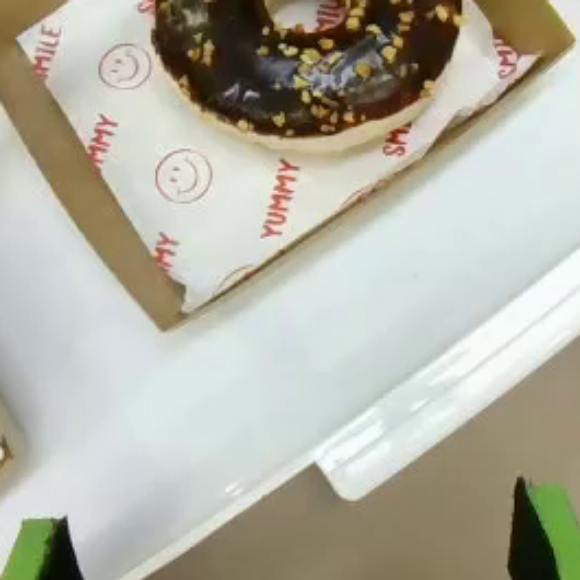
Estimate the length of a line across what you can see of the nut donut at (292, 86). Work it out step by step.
True size ~ 8.9 cm
Edges: (156, 13), (460, 13)
Size in pixels = 460 - 156 = 304 px
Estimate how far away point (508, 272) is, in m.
0.224
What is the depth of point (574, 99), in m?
0.226
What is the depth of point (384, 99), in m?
0.210
